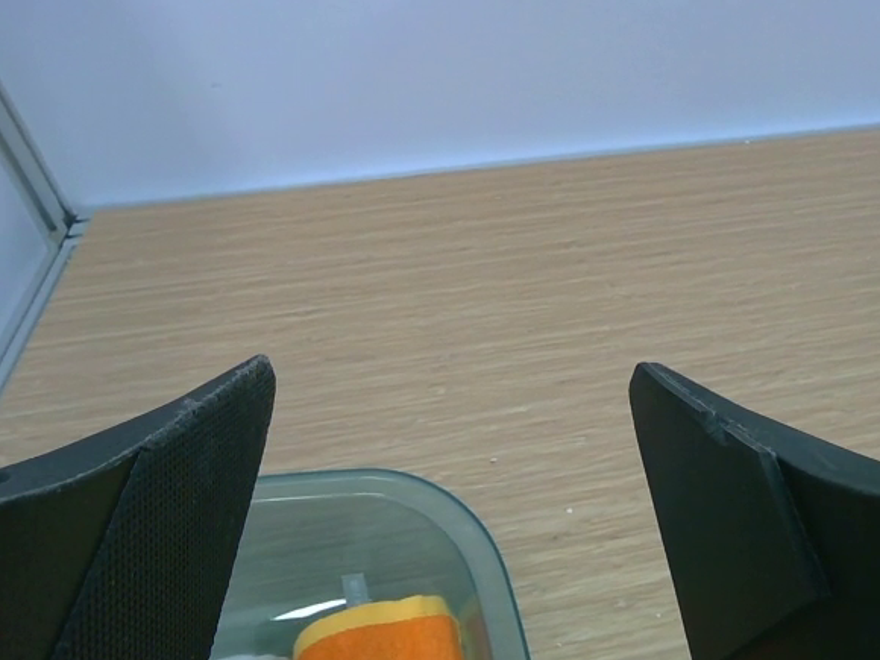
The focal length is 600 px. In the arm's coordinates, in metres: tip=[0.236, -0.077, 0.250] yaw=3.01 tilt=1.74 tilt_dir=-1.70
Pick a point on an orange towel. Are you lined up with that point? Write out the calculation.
Orange towel: pixel (414, 630)
Where the gripper would land if it went straight down: (471, 644)
Offset right in the image ≈ -0.025 m
Offset up in the image ≈ 0.006 m
Image right, in the arm's axes = (cos(yaw), sin(yaw)) = (cos(3.01), sin(3.01)) = (-0.991, 0.131)
Image up, in the arm's axes = (-sin(yaw), cos(yaw)) = (-0.131, -0.991)
Move = offset right × image right + offset up × image up = -0.025 × (-0.991, 0.131) + 0.006 × (-0.131, -0.991) = (0.024, -0.009) m
Target = tip + move = (0.236, -0.077) + (0.024, -0.009) = (0.260, -0.086) m
Distance to move = √(0.024² + (-0.009)²) = 0.026 m
Lined up (within 0.02 m)? 0.026 ≥ 0.02, so no
